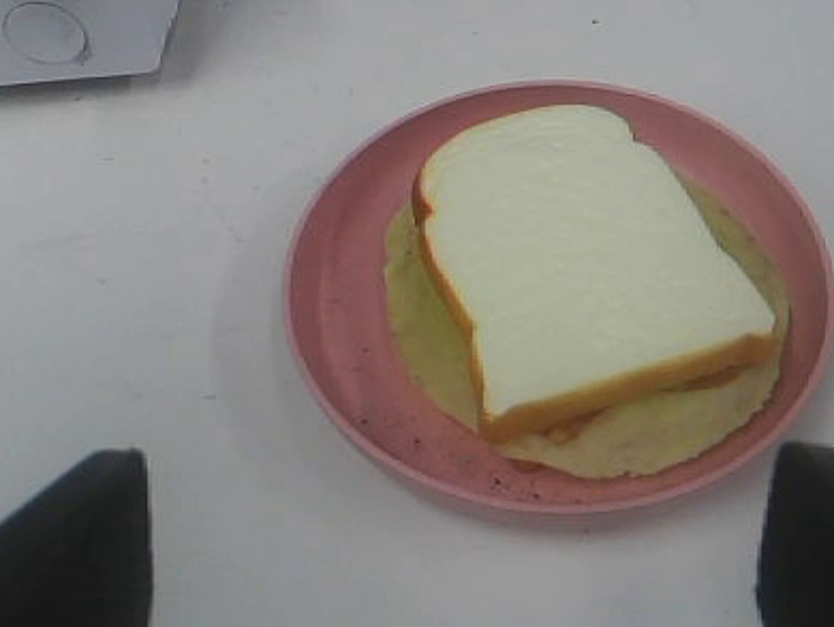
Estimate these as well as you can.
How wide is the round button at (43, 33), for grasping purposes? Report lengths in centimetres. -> Roughly 3.5 cm.
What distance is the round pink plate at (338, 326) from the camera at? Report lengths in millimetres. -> The depth is 425 mm.
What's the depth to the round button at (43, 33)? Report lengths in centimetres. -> I'd estimate 49.8 cm.
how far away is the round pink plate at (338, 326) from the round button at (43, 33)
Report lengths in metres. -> Estimated: 0.208 m.
